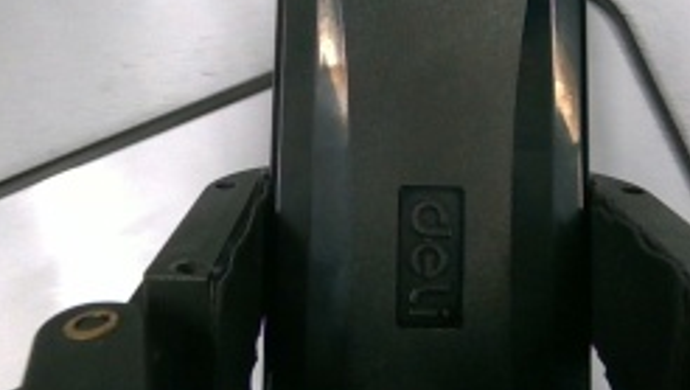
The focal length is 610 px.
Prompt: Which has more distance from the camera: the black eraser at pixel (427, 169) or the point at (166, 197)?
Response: The point at (166, 197).

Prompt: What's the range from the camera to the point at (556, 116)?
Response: About 8.3 cm.

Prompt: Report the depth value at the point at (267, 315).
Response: About 8.2 cm.

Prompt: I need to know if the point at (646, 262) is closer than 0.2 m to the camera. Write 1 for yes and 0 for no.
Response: 1

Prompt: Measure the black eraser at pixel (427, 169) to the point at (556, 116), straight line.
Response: About 1.9 cm.

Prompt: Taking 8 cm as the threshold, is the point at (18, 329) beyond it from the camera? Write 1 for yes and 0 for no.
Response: 1

